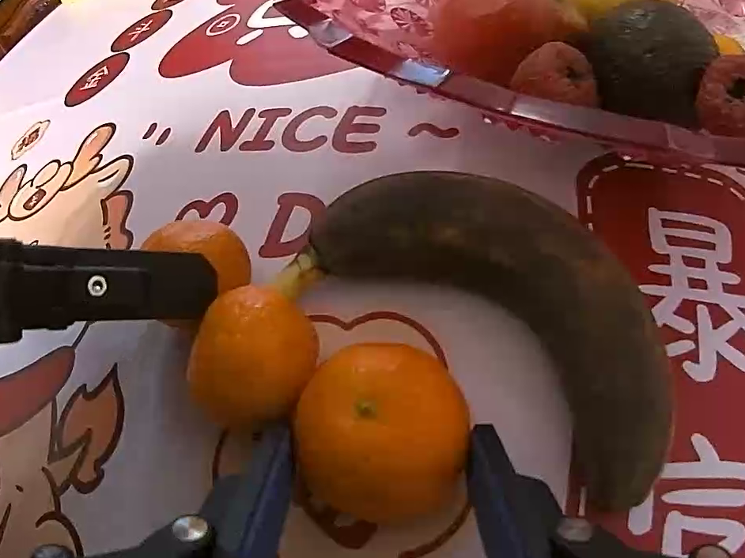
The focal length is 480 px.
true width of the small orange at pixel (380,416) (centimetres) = 4
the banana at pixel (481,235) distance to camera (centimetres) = 14
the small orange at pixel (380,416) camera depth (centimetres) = 10
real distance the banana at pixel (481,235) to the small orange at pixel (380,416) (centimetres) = 6
